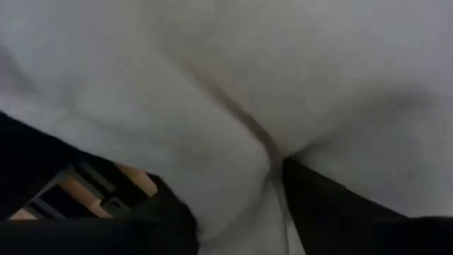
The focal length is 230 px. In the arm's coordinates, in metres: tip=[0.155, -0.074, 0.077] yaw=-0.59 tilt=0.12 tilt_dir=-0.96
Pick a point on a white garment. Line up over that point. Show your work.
White garment: at (329, 66)
Going straight down, the gripper lands at: (249, 169)
Gap right in the image ~ 0.032 m
Gap up in the image ~ 0.047 m
Image right, in the arm's axes = (cos(yaw), sin(yaw)) = (cos(-0.59), sin(-0.59)) = (0.831, -0.556)
Image up, in the arm's axes = (-sin(yaw), cos(yaw)) = (0.556, 0.831)
Move = gap right * image right + gap up * image up = 0.032 * (0.831, -0.556) + 0.047 * (0.556, 0.831) = (0.053, 0.021) m
Target = tip + move = (0.155, -0.074) + (0.053, 0.021) = (0.208, -0.053) m
Length of the move = sqrt(0.053**2 + 0.021**2) = 0.057 m
Lined up before the move (within 0.02 m)? 0.057 >= 0.02, so no
